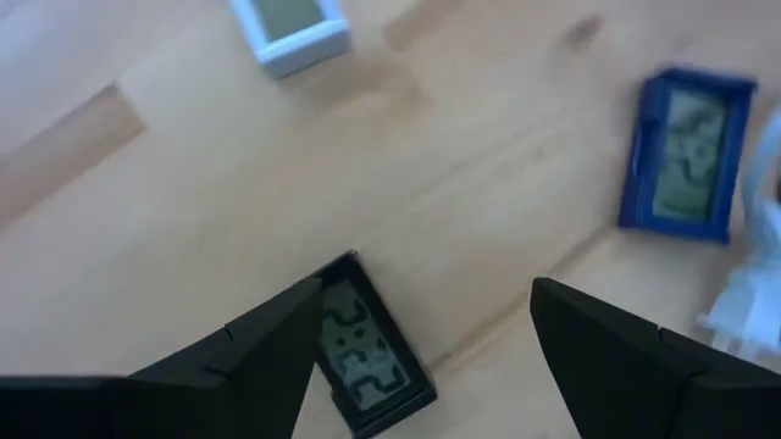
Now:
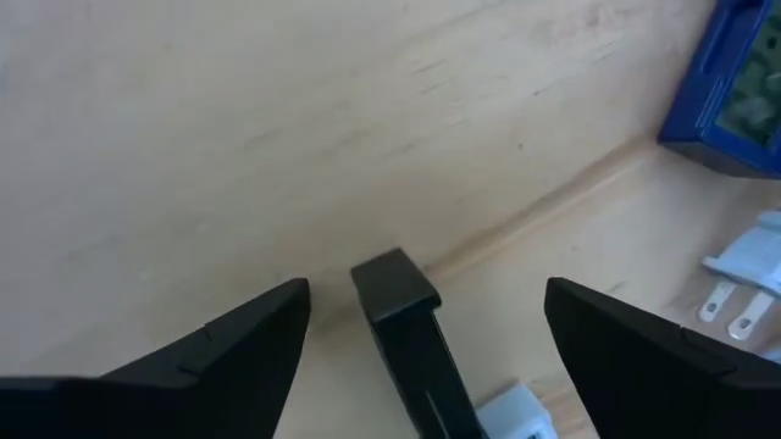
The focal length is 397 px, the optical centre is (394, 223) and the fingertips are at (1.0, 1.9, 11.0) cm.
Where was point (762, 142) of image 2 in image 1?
[705, 217]
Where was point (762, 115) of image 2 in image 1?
[695, 198]
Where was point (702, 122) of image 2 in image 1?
[640, 213]
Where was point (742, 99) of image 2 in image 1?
[672, 190]
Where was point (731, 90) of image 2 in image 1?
[658, 187]
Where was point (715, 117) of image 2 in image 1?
[650, 208]
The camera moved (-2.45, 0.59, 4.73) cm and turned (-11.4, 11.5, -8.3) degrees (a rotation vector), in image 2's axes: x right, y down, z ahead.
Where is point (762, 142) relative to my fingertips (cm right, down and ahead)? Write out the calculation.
Match in image 1: (705, 217)
Lens distortion: small
With the camera's turn undone = (705, 217) rotated by (11.4, -11.5, 8.3) degrees = (599, 178)
Parallax in x = 599 − 762 = -163 px
Pixels from centre = 599 − 394 = 205 px
Depth = (focal length × move right − pixels from centre × move ahead) ÷ parallax = (397 × (-2.45) − 205 × 4.73) ÷ (-163) = (-972.65 − 969.65) ÷ (-163) = -1942.3 ÷ (-163) = 11.9 cm
Right of the camera ≈ 11.2 cm
Down from the camera ≈ -2.5 cm
Offset = (right, down, depth) − fingertips = (11.2, -2.5, 11.9) − (1.0, 1.9, 11.0) = (10.2, -4.4, 0.9) cm
Between the fingers? no
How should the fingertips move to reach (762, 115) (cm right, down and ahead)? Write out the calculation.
Match in image 1: (695, 198)
Lens distortion: small
With the camera's turn undone = (695, 198) rotated by (11.4, -11.5, 8.3) degrees = (595, 159)
Parallax in x = 595 − 762 = -167 px
Pixels from centre = 595 − 394 = 201 px
Depth = (focal length × move right − pixels from centre × move ahead) ÷ parallax = (397 × (-2.45) − 201 × 4.73) ÷ (-167) = (-972.65 − 950.73) ÷ (-167) = -1923.38 ÷ (-167) = 11.5 cm
Right of the camera ≈ 10.8 cm
Down from the camera ≈ -3.2 cm
Offset = (right, down, depth) − fingertips = (10.8, -3.2, 11.5) − (1.0, 1.9, 11.0) = (9.8, -5.1, 0.5) cm
Between the fingers? no
